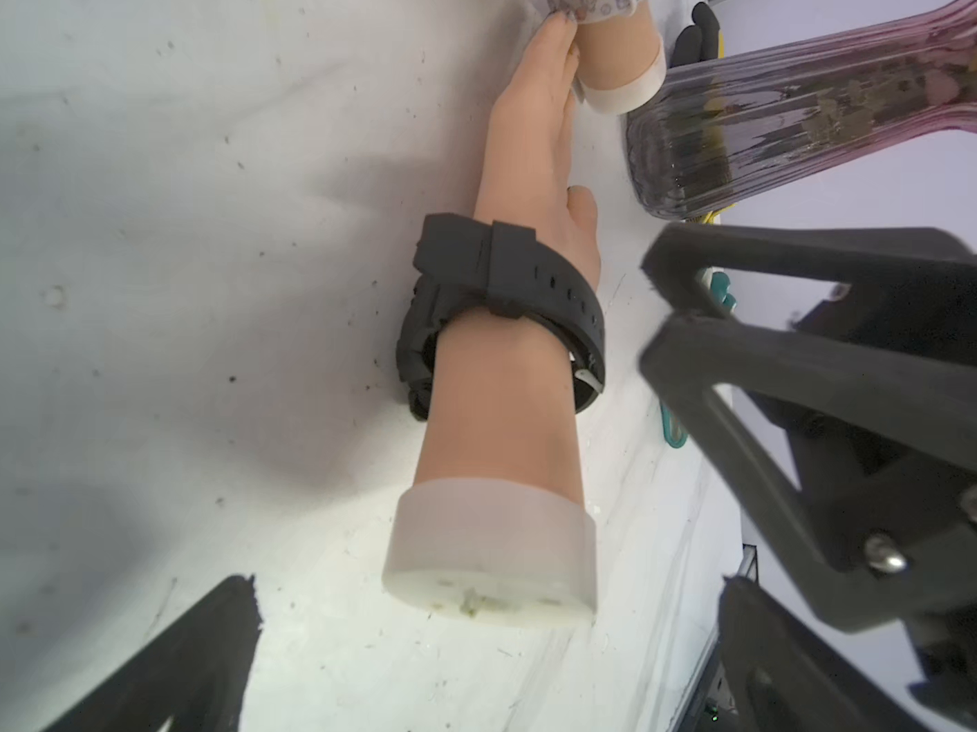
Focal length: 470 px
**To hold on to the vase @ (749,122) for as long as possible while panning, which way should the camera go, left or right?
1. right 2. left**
1

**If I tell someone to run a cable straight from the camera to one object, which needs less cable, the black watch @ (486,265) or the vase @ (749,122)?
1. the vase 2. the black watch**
2

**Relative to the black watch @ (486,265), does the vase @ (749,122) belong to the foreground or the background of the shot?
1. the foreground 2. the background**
2

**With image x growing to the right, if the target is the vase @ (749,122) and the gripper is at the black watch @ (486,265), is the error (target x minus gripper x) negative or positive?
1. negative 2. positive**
2

